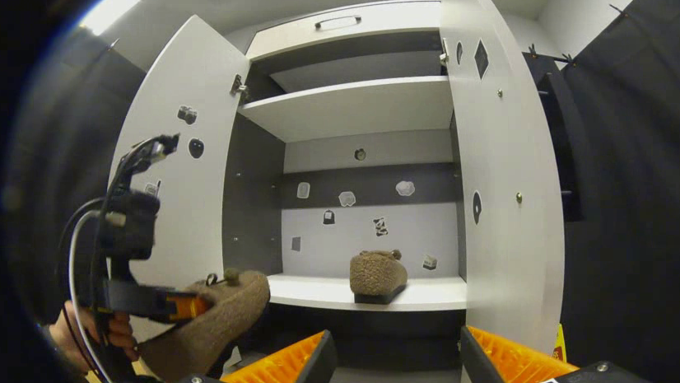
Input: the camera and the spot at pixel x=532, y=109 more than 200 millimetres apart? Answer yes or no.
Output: No
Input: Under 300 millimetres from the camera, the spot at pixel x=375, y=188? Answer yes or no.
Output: No
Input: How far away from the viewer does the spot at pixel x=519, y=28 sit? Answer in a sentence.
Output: The distance between the lens and the spot at pixel x=519, y=28 is 112.7 centimetres.
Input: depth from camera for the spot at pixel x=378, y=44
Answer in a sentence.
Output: Measured from the camera, the spot at pixel x=378, y=44 is 51.1 centimetres away.
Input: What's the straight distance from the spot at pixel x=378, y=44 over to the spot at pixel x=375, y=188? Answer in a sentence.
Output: The real-world distance between the spot at pixel x=378, y=44 and the spot at pixel x=375, y=188 is approximately 44.6 centimetres.
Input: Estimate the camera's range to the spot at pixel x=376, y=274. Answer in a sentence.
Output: Relative to the camera, the spot at pixel x=376, y=274 sits at a depth of 40.4 centimetres.
